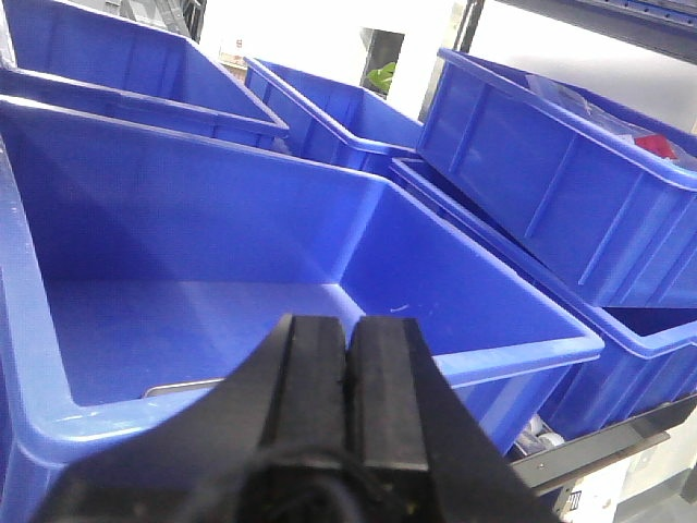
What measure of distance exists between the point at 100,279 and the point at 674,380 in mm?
726

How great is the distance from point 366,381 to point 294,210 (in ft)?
1.796

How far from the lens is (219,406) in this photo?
8.1 centimetres

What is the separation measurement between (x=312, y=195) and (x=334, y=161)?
8.67 inches

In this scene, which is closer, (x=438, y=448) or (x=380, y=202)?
(x=438, y=448)

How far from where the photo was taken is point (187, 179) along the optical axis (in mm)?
542

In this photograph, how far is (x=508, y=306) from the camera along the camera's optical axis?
1.795 ft

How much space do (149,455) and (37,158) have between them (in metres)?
0.466

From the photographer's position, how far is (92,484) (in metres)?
0.059

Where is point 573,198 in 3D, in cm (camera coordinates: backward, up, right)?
(-62.1, 4.4, 27.3)

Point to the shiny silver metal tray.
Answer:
[184,387]

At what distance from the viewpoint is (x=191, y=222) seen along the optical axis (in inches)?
22.16

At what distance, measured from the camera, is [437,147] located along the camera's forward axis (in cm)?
85.9

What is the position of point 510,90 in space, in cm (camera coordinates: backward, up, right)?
(-70.7, 19.2, 22.8)

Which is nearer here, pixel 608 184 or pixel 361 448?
pixel 361 448

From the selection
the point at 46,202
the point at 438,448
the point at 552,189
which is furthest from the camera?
the point at 552,189

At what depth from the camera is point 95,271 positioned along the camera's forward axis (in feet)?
1.783

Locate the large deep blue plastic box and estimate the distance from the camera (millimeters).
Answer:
(327, 217), 675 millimeters

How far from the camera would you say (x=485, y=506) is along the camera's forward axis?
0.214 feet
